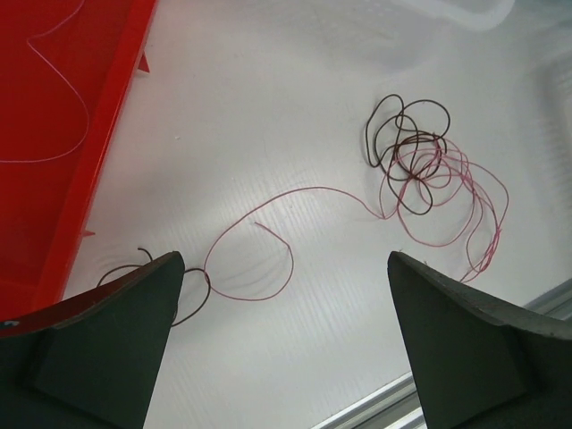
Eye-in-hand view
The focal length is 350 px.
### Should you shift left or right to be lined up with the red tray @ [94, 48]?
Left

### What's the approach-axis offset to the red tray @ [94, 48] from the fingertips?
About 8.3 in

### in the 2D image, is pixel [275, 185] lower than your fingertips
No

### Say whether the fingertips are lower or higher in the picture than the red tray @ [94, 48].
Lower

